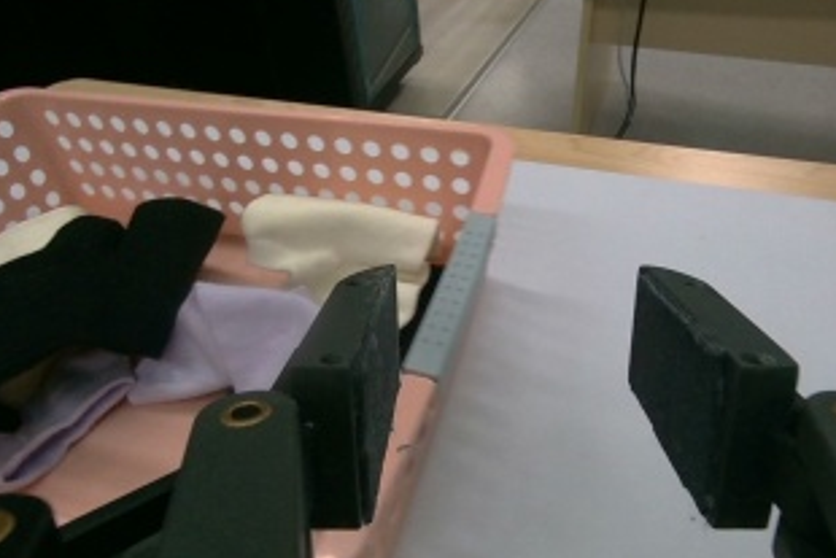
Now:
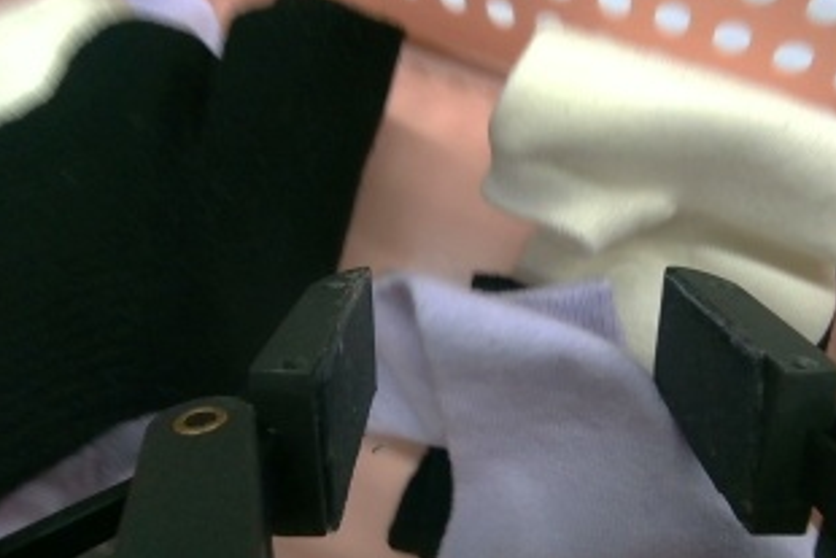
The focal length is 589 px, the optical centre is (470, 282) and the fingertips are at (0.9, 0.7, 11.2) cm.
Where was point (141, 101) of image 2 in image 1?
[89, 241]
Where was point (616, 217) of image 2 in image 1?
[305, 260]
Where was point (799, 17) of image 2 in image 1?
[374, 184]
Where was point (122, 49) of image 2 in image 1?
[84, 224]
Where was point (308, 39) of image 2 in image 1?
[170, 211]
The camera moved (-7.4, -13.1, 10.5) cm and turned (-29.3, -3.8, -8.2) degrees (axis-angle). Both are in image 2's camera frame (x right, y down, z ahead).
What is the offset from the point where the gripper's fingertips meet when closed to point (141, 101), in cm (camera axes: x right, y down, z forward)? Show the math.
In image 1: (89, 241)
Lens distortion: small
With the camera's turn undone = (89, 241) rotated by (29.3, 3.8, 8.2) degrees = (103, -161)
Shift in y = -161 − 101 = -262 px
Pixels from centre = -161 − 282 = -443 px
Depth = (focal length × move down − pixels from centre × move ahead) / shift = (589 × (-13.1) − (-443) × 10.5) / (-262) = (-7715.9 − (-4651.5)) / (-262) = -3064.4 / (-262) = 11.7 cm
Right of the camera = (x − centre x) × depth / focal length = (141 − 470) × 11.7 / 589 = -6.5 cm
Down from the camera = (y − centre y) × depth / focal length = (101 − 282) × 11.7 / 589 = -3.6 cm
From the fingertips = (right, down, depth) − fingertips = (-6.5, -3.6, 11.7) − (0.9, 0.7, 11.2) = (-7.4, -4.3, 0.5) cm
Between the fingers? no
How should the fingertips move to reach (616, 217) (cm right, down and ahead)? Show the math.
In image 1: (305, 260)
Lens distortion: small
With the camera's turn undone = (305, 260) rotated by (29.3, 3.8, 8.2) degrees = (351, -100)
Shift in y = -100 − 217 = -317 px
Pixels from centre = -100 − 282 = -382 px
Depth = (focal length × move down − pixels from centre × move ahead) / shift = (589 × (-13.1) − (-382) × 10.5) / (-317) = (-7715.9 − (-4011)) / (-317) = -3704.9 / (-317) = 11.7 cm
Right of the camera = (x − centre x) × depth / focal length = (616 − 470) × 11.7 / 589 = 2.9 cm
Down from the camera = (y − centre y) × depth / focal length = (217 − 282) × 11.7 / 589 = -1.3 cm
From the fingertips = (right, down, depth) − fingertips = (2.9, -1.3, 11.7) − (0.9, 0.7, 11.2) = (2.0, -2.0, 0.5) cm
Between the fingers? maybe
